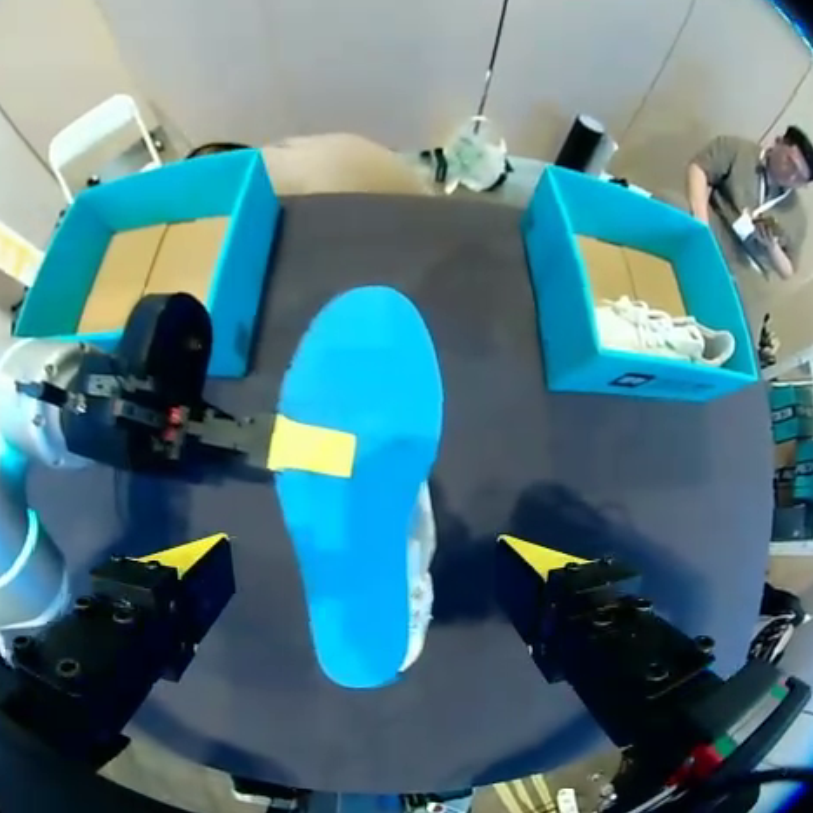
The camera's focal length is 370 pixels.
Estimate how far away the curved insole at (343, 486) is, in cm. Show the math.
Actual size ≈ 7.3 cm
Endpoints: (277, 485), (418, 488)
Size in pixels = √((418 − 277)² + (488 − 485)²) = 141 px
Depth = focal length × actual size / size in pixels = 370 × 7.3 / 141 = 19.2 cm
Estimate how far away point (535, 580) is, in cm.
8.8
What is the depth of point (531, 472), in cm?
43.8
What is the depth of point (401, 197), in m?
0.540
